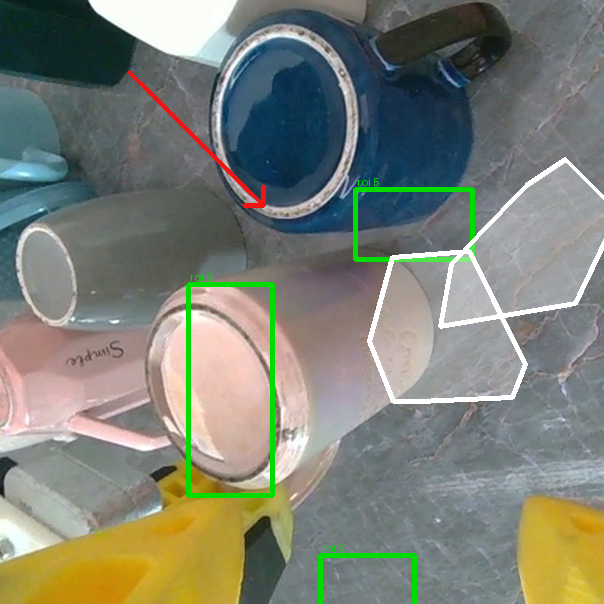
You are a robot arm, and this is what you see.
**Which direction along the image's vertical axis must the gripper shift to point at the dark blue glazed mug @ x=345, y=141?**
up

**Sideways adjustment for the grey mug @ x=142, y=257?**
left: 124 millimeters

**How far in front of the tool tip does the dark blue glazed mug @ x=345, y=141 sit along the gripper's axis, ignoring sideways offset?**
138 millimeters

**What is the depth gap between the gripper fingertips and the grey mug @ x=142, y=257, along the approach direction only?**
207 millimeters

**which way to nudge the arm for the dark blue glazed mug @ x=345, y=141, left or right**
left

